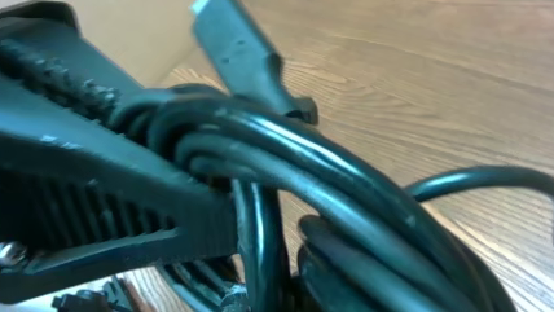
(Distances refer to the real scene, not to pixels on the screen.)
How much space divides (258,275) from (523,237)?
0.445 meters

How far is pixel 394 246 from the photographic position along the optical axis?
7.4cm

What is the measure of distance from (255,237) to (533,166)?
0.493 m

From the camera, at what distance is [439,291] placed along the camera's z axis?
70 millimetres

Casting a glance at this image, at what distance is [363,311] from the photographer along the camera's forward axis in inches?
2.79

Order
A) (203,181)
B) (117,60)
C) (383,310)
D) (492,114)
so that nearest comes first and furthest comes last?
(383,310) < (203,181) < (492,114) < (117,60)

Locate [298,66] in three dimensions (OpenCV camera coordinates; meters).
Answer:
(0.041, -0.170, 0.801)

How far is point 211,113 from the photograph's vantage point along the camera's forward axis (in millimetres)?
86

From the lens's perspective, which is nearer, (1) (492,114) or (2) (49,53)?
(2) (49,53)

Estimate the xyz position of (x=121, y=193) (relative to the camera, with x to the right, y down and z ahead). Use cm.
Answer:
(-3.5, 0.8, 9.4)

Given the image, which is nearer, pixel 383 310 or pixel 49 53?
pixel 383 310

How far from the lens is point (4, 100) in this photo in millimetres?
93

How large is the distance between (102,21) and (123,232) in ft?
3.063

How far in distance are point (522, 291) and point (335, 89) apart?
1.365 feet

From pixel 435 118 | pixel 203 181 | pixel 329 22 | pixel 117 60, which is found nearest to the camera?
pixel 203 181

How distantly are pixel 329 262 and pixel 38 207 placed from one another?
0.243 feet

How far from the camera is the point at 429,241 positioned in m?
0.076

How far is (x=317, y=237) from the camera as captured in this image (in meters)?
0.082

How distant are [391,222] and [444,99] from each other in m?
0.569

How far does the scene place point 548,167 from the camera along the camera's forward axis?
467 mm

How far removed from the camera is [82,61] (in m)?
0.113

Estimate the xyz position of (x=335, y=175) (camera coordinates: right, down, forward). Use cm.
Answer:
(1.1, 0.4, 7.7)
